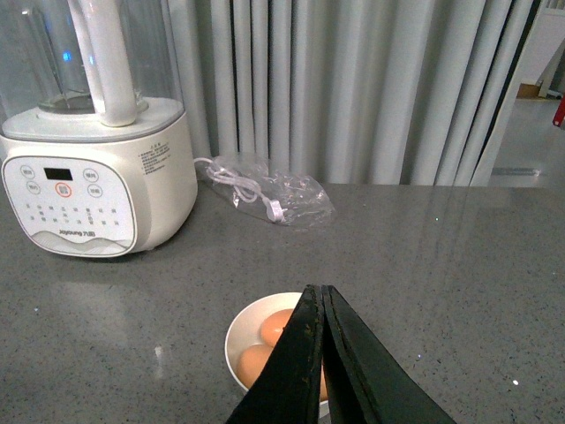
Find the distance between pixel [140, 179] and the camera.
0.40 metres.
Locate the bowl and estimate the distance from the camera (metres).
[240, 329], 0.32 metres
